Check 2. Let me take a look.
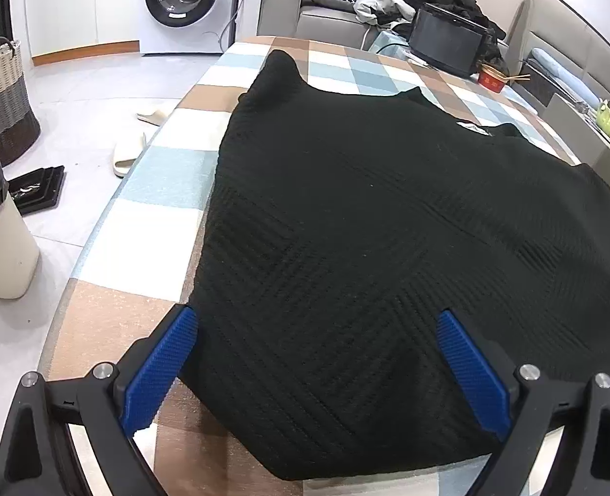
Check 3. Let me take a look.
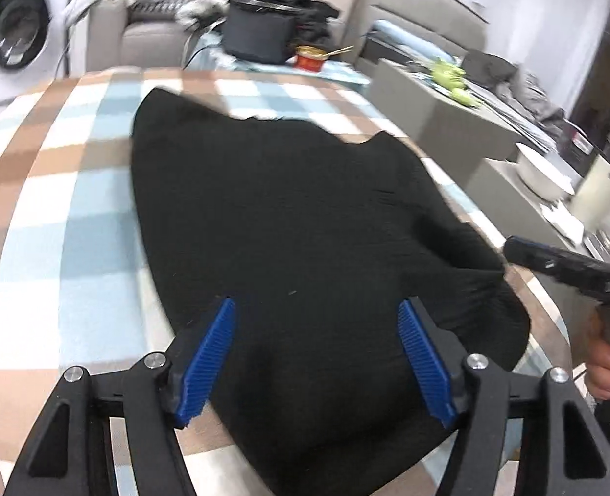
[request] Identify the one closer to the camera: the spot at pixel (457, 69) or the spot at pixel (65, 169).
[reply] spot at pixel (65, 169)
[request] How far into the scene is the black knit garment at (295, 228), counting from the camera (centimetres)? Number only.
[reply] 23.7
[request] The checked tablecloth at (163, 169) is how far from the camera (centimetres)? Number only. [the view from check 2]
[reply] 20.2
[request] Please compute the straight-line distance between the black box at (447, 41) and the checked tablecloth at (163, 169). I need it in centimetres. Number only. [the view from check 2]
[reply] 98.8
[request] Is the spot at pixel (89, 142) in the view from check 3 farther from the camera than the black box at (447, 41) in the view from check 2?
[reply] No
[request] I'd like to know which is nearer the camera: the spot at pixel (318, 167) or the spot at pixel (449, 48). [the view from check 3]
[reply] spot at pixel (318, 167)
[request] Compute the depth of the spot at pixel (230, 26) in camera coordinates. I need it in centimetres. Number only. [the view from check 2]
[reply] 132.4
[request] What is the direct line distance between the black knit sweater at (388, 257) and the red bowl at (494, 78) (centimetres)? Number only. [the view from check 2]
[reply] 105.1
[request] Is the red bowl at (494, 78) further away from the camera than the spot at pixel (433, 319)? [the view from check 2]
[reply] Yes
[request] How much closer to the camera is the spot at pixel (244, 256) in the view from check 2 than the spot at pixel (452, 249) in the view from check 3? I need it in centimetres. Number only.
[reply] 11.1
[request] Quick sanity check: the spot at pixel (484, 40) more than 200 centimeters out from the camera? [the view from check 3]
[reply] Yes
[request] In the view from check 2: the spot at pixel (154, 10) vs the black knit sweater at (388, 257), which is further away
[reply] spot at pixel (154, 10)
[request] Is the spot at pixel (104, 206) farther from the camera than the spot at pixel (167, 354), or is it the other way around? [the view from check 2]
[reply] spot at pixel (104, 206)
